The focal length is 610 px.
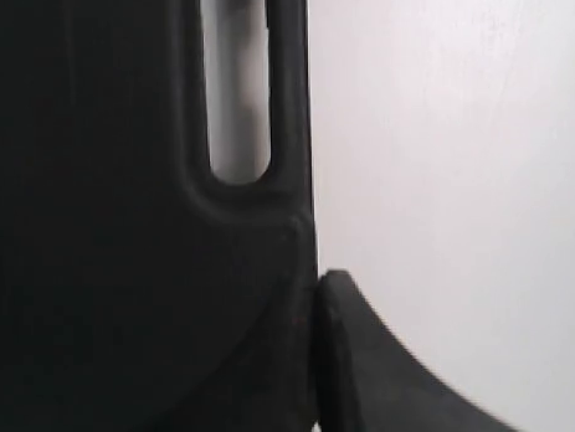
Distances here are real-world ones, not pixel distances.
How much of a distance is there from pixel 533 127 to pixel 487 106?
0.079 ft

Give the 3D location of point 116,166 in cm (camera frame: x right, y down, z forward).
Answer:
(-5.5, -1.6, 19.7)

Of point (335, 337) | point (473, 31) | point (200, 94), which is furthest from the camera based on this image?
point (473, 31)

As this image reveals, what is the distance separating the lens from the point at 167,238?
0.203 meters

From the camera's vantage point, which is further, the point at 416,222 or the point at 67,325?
the point at 416,222

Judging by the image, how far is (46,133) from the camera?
0.193 m

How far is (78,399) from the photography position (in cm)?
20.7

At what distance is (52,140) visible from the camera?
0.194m

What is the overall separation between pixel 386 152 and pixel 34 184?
143 mm

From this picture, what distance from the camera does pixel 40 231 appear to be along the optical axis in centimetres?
19.7

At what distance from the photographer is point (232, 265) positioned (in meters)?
0.207

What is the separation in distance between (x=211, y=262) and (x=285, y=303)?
0.107 metres

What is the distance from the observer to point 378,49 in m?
0.258

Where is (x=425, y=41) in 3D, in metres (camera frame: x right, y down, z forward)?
(0.060, -0.076, 0.260)

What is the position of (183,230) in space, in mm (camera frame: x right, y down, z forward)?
(-34, 5, 203)

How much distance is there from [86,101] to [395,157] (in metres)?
0.133

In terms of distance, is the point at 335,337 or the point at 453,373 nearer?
the point at 335,337

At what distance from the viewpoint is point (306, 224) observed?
21.2 cm

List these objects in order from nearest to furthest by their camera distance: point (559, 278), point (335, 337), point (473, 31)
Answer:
point (335, 337)
point (473, 31)
point (559, 278)

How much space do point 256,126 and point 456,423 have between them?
19.7 cm

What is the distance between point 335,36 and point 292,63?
5.5cm

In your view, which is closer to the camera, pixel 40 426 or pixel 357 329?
pixel 357 329

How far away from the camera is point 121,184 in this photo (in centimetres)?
19.9
